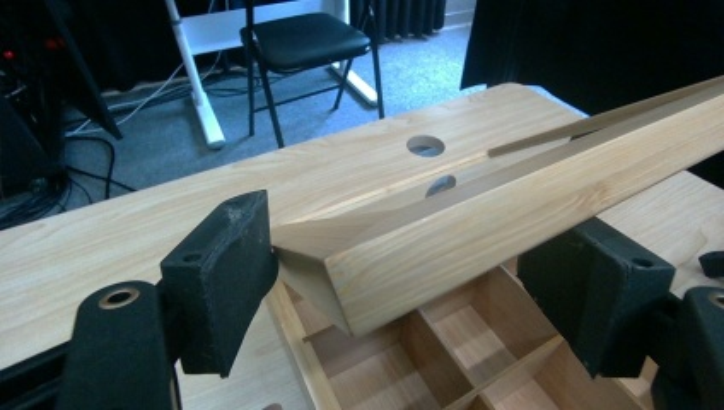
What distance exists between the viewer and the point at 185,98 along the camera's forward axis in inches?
70.15

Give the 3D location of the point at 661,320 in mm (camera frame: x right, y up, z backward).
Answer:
(54, -21, -67)

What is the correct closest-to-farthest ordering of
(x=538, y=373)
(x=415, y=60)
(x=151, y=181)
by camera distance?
(x=538, y=373)
(x=151, y=181)
(x=415, y=60)

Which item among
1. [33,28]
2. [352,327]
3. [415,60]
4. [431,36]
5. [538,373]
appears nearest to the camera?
[352,327]

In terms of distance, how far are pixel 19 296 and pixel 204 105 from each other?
4.848 feet

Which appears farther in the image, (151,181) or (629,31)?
(151,181)

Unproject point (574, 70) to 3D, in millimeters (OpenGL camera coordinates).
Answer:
(721, 457, -1249)

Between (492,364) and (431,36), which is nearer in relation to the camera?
(492,364)

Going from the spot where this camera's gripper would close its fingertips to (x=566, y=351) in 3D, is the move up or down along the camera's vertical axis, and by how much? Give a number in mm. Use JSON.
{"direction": "down", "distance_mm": 80}

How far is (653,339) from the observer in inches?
2.70

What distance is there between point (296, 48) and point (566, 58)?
2.996 ft

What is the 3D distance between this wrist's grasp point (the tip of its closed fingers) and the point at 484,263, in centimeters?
4.5

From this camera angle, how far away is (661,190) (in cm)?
42.2

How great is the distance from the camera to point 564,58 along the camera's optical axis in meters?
1.27

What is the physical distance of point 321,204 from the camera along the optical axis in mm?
403

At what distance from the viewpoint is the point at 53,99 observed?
1536mm

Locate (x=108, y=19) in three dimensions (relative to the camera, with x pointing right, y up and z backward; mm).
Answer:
(-1120, 820, -1621)

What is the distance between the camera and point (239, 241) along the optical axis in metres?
0.08

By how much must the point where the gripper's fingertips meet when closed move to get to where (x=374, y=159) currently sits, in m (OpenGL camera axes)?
(0.006, 0.064, -0.348)

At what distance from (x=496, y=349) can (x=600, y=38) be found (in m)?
1.23

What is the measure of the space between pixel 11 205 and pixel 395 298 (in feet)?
5.38

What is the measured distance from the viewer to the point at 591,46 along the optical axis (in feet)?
3.82

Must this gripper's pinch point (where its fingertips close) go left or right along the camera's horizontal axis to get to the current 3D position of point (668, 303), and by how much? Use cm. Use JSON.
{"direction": "right", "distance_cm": 4.8}

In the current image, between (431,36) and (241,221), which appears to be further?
(431,36)

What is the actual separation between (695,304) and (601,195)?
0.03 m

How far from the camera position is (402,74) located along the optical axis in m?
2.00

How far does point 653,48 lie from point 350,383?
1225mm
